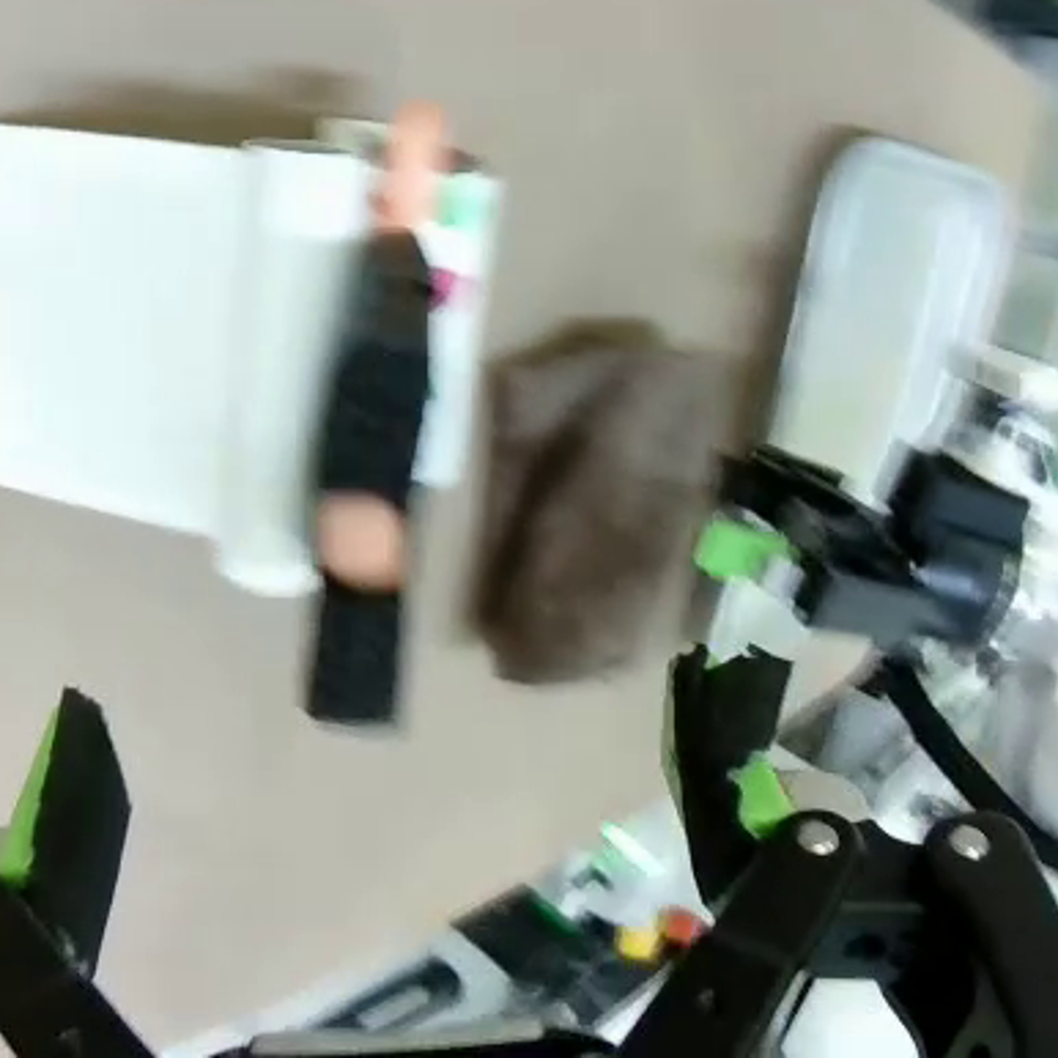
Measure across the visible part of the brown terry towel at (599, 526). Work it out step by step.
Physical span ≈ 16.7 cm
Edge pixels: (589, 674), (613, 324)
Apparent span = sqrt((613 - 589)^2 + (674 - 324)^2) = 351 px
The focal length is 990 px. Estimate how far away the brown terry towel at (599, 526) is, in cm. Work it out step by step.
Depth = focal length * physical span / apparent span = 990 * 16.7 / 351 = 47.1 cm
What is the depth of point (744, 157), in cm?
46.3
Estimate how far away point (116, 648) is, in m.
0.333
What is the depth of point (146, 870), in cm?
38.3
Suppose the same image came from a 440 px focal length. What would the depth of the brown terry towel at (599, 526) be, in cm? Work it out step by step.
Depth = focal length * physical span / apparent span = 440 * 16.7 / 351 = 20.9 cm
